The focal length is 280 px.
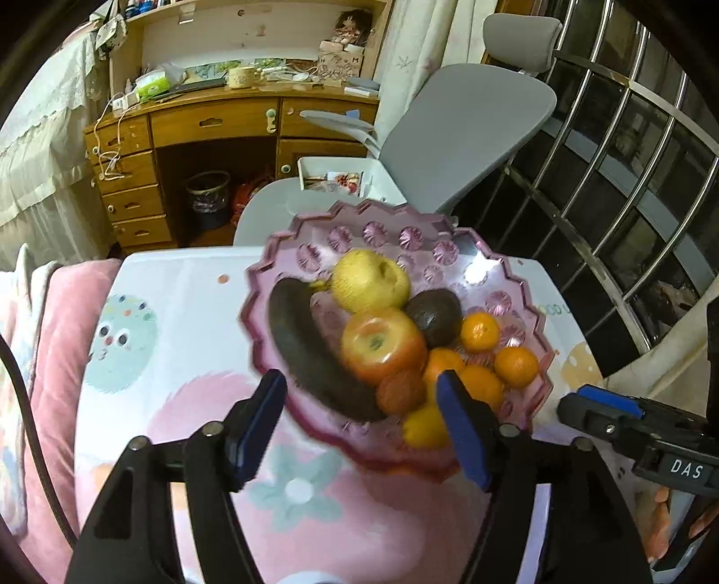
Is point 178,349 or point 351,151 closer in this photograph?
point 178,349

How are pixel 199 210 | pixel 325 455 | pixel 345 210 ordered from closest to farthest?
pixel 325 455, pixel 345 210, pixel 199 210

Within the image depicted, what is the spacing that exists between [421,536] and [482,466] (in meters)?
0.17

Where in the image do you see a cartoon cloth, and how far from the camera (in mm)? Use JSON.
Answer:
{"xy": [188, 315], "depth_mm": 244}

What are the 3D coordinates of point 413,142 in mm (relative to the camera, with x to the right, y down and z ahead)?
(140, -411, 607)

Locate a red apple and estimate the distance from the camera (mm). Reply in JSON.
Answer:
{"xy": [382, 343], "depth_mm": 194}

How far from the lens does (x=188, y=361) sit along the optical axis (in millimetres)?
216

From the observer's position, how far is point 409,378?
175 mm

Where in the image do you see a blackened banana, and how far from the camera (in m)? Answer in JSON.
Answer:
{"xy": [310, 345], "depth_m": 0.170}

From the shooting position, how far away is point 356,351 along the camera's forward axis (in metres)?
0.20

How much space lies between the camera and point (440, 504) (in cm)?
18.0

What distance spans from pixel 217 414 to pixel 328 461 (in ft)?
0.32

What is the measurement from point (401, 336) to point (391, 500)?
13.4cm

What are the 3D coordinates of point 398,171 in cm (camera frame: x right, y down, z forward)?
(10.6, -34.7, 66.0)

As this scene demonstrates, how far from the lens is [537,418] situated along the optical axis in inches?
9.49

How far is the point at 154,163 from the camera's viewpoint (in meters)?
0.74

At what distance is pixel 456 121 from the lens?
1.564 feet

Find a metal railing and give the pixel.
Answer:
[657, 154]

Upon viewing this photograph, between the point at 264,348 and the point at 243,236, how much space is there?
0.53 m

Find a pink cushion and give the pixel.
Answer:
(53,341)

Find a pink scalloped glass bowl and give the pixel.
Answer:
(287, 251)

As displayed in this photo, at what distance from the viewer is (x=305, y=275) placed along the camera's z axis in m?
0.26

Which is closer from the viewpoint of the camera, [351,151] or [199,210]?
[351,151]
